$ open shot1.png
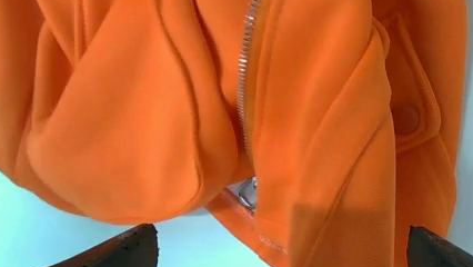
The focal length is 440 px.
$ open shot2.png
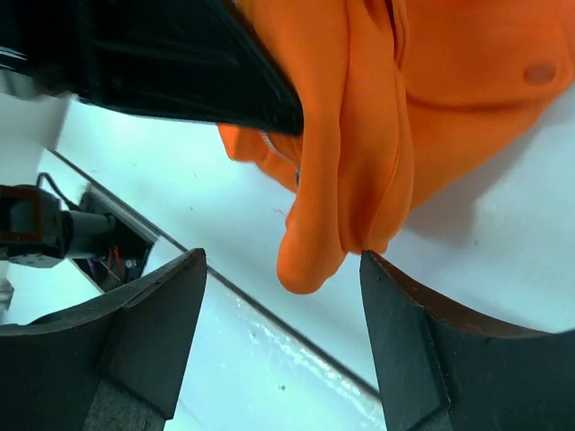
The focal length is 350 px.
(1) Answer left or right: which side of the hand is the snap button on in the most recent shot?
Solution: right
